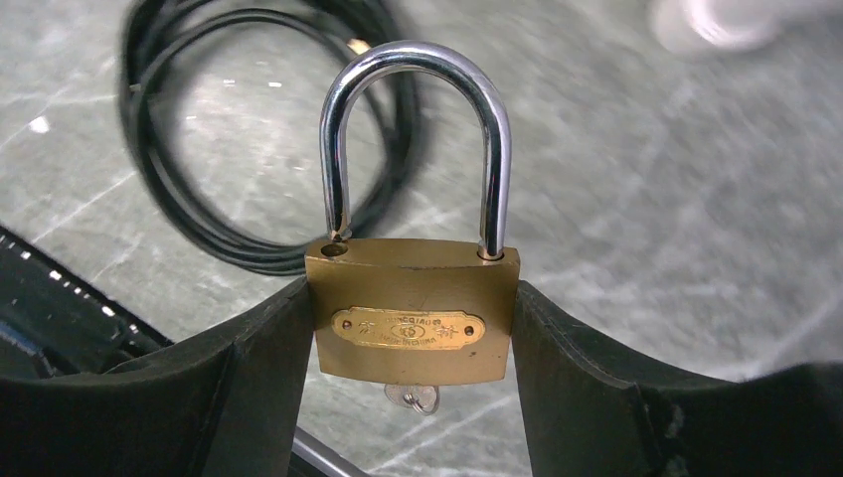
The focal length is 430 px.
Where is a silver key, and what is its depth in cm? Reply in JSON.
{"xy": [417, 397], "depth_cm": 18.1}
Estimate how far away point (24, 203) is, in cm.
25.5
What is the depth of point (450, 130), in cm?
21.5
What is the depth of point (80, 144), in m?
0.239
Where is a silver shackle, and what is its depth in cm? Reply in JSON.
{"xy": [396, 57], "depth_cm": 11.4}
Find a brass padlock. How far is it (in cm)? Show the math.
Pixel: (414, 297)
Opposite edges: (412, 42), (412, 385)
Apparent size = 385 − 42 = 343 px
Physical size ≈ 10.8 cm
Distance from the camera = focal length × physical size ÷ apparent size = 430 × 10.8 ÷ 343 = 13.5 cm
